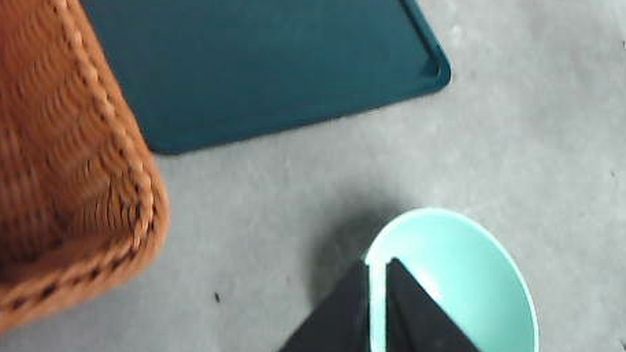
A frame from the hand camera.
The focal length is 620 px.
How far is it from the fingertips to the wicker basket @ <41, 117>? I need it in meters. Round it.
0.25
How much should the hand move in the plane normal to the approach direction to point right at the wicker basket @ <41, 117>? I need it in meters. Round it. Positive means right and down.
[-0.17, 0.03]
